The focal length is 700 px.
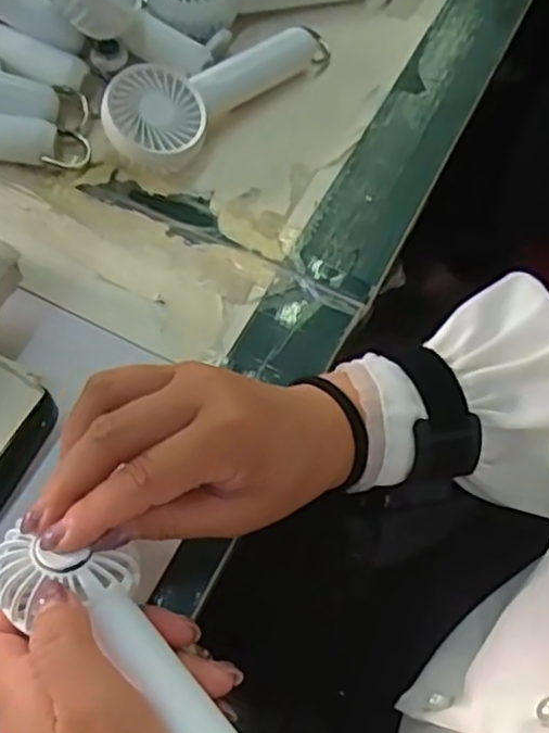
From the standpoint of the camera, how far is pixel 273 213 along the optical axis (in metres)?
0.420

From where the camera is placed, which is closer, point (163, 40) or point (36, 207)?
point (36, 207)

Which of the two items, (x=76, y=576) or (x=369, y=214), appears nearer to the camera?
(x=76, y=576)

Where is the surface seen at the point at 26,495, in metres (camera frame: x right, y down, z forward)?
(-0.116, 0.060, 0.315)

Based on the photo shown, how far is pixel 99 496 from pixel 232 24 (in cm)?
35.7

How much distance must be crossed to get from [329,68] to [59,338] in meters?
0.250

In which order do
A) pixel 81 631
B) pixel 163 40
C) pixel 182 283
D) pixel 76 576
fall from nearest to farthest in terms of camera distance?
pixel 81 631 → pixel 76 576 → pixel 182 283 → pixel 163 40

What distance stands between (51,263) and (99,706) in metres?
0.250

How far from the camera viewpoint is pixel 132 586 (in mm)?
274

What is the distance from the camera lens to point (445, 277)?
1147 millimetres

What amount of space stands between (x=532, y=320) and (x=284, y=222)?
150mm

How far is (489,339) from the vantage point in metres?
0.340

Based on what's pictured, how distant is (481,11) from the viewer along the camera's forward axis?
0.510 metres

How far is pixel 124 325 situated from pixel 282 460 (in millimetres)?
144

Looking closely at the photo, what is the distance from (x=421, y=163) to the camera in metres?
0.444

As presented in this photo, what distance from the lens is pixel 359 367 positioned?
338 millimetres

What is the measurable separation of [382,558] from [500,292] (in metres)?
0.142

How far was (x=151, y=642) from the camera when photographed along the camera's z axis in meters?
0.256

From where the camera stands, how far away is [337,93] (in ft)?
1.543

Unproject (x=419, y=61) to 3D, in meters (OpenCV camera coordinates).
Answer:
(0.092, -0.194, 0.489)

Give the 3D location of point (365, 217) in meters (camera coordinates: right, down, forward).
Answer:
(0.051, -0.084, 0.422)

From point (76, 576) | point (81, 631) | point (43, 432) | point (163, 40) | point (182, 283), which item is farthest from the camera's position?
point (163, 40)

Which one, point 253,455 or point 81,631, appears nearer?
point 81,631
